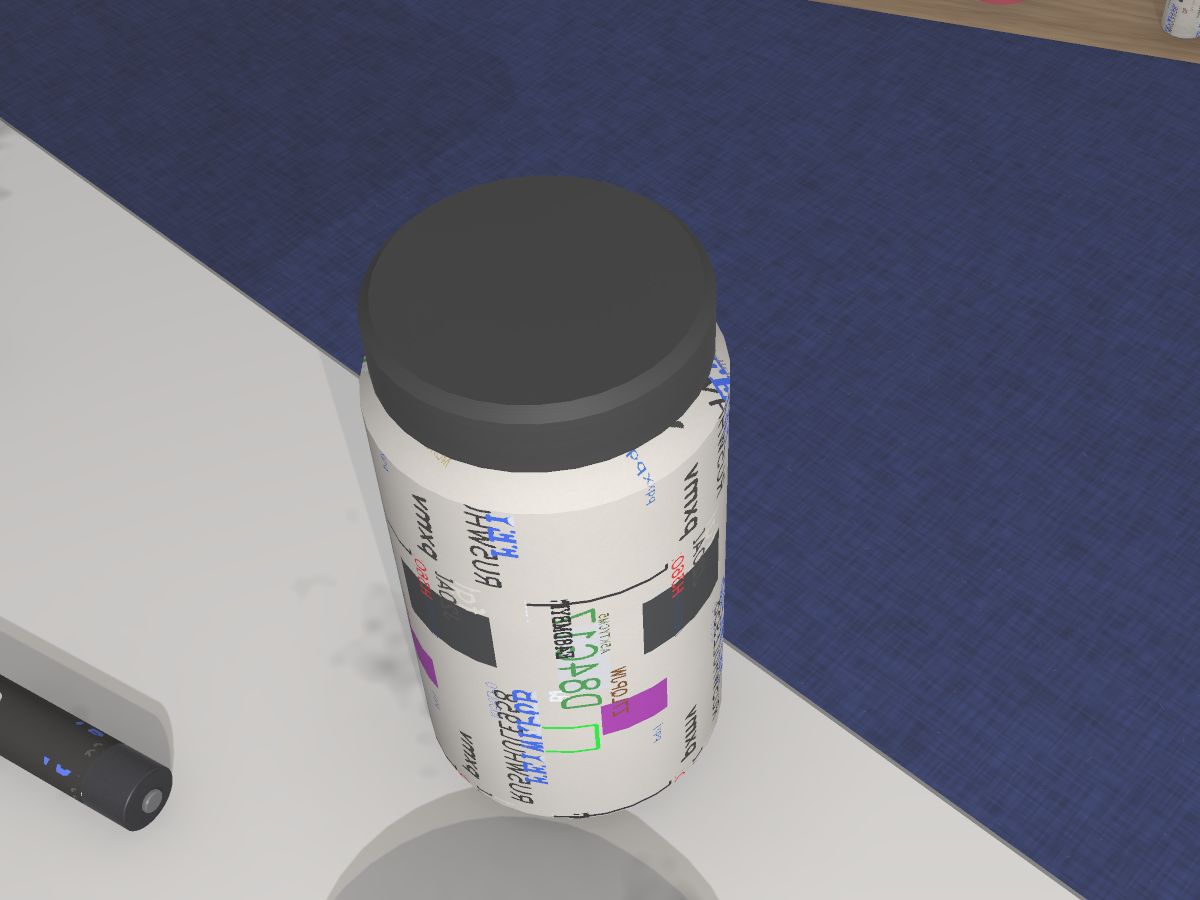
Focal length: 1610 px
Please report the distance between the lens and pixel <728, 717>. In meters, please. Return JSON.
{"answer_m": 0.34}
Which of these is closer to the viewer: the jar at <554, 484> or pixel <276, 215>? Return JSON.
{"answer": "jar at <554, 484>"}
From the viewpoint of this shot, is the battery at <80, 759> under 0.2 metres away? Return JSON.
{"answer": false}
If you measured from the camera, how much farther would pixel <115, 29> be than pixel <585, 731>? In meters, please. Return JSON.
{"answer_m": 1.78}
pixel <1153, 377> or pixel <211, 82> nearer to camera
Return JSON.
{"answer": "pixel <1153, 377>"}
Pixel <1115, 140> — depth? In meters, please. Return JSON.
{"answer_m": 1.85}
Distance between the battery at <80, 759> and pixel <115, 29> please
In meters, please. Return JSON.
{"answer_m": 1.93}
